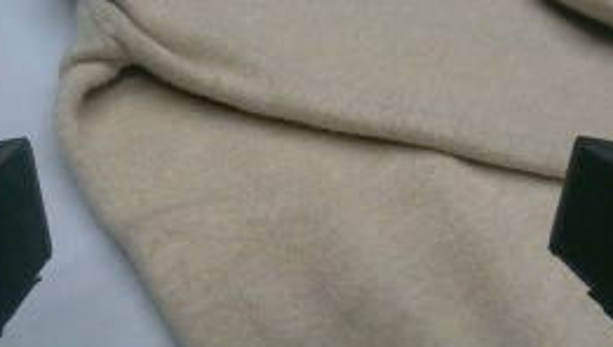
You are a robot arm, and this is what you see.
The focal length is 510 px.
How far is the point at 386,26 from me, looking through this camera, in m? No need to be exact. 0.24 metres.
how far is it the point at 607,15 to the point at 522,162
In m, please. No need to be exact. 0.13 metres.
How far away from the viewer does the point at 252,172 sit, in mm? 161 millimetres.
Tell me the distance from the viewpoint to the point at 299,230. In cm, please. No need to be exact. 15 centimetres.
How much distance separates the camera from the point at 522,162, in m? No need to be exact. 0.18 metres.
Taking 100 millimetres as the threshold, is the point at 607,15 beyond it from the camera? Yes.
